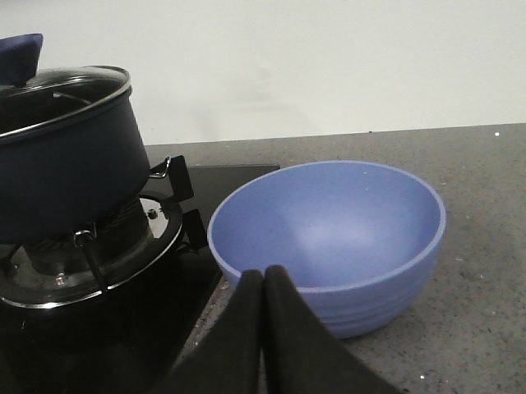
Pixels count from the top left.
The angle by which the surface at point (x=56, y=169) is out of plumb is 2°.
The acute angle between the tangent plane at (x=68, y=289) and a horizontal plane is 8°.
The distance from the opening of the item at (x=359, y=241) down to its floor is 2.5 in.
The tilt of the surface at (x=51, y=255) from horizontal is 86°.
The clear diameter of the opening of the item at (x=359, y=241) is 5.6 in.
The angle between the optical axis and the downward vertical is 61°.
